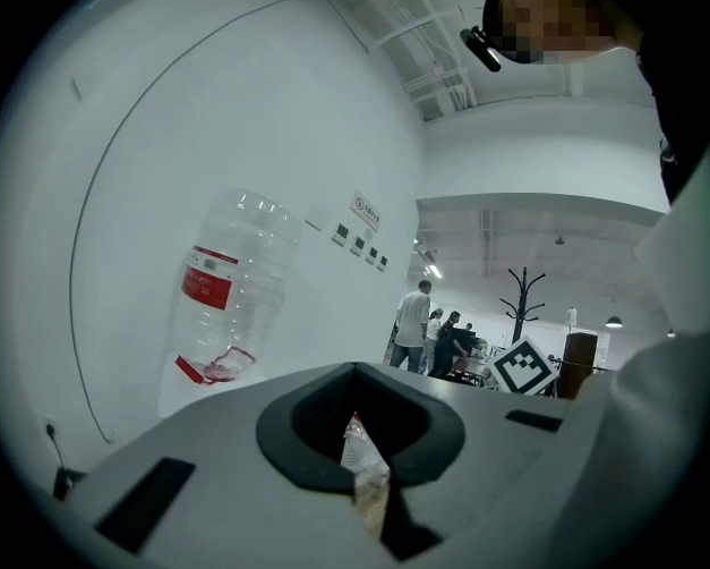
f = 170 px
**How far does the camera sit from the surface at 404,222?**
127.3 centimeters.

**How far does the camera sit from the surface at 471,255?**
454.0 centimeters.

**How far does the camera sit from the surface at 282,203?**
56.8 centimeters.

**How far does the camera sit from the surface at 444,130?**
136.1 centimeters.

**How far does the camera sit from the surface at 348,141?**
73.8 centimeters.

**How far does the camera sit from the surface at 305,133?**
56.1 centimeters.

**Estimate the camera's range to the surface at 341,340.**
90.7 centimeters.

